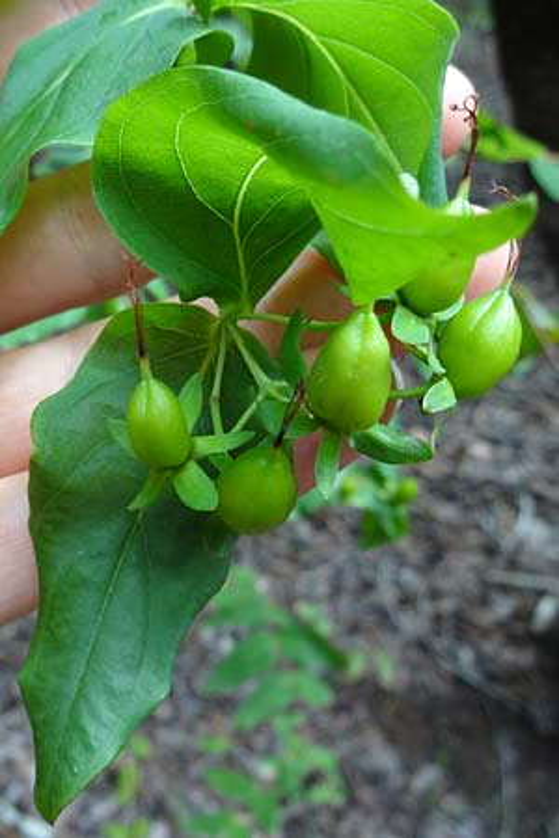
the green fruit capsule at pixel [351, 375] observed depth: 0.181 m.
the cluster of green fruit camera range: 0.184 m.
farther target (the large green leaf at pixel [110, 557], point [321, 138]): The large green leaf at pixel [110, 557].
